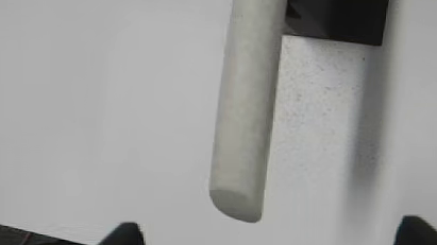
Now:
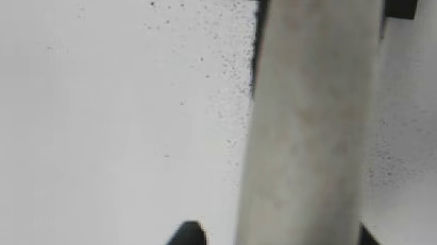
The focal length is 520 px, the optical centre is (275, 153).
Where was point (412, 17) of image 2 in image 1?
[380, 44]
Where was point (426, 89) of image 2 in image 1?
[394, 94]
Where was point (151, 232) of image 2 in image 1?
[204, 201]
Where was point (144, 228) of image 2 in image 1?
[199, 197]
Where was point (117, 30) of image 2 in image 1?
[200, 55]
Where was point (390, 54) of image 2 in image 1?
[369, 70]
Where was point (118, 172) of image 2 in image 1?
[188, 152]
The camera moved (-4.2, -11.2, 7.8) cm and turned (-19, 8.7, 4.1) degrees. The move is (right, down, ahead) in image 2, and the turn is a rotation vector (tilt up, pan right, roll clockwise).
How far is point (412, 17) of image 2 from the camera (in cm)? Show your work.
In image 1: (380, 44)
Lens distortion: small
Without the rotation = (380, 44) rotated by (19, -8.7, -4.1) degrees = (292, -159)
Disparity in y = -159 - 17 = -176 px
Pixels from centre = -159 - 153 = -312 px
Depth = (focal length × move down - pixels from centre × move ahead) / disparity = (520 × (-11.2) - (-312) × 7.8) / (-176) = (-5824 - (-2433.6)) / (-176) = -3390.4 / (-176) = 19.3 cm
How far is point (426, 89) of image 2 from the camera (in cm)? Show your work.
In image 1: (394, 94)
Lens distortion: small
Without the rotation = (394, 94) rotated by (19, -8.7, -4.1) degrees = (309, -98)
Disparity in y = -98 - 89 = -187 px
Pixels from centre = -98 - 153 = -251 px
Depth = (focal length × move down - pixels from centre × move ahead) / disparity = (520 × (-11.2) - (-251) × 7.8) / (-187) = (-5824 - (-1957.8)) / (-187) = -3866.2 / (-187) = 20.7 cm
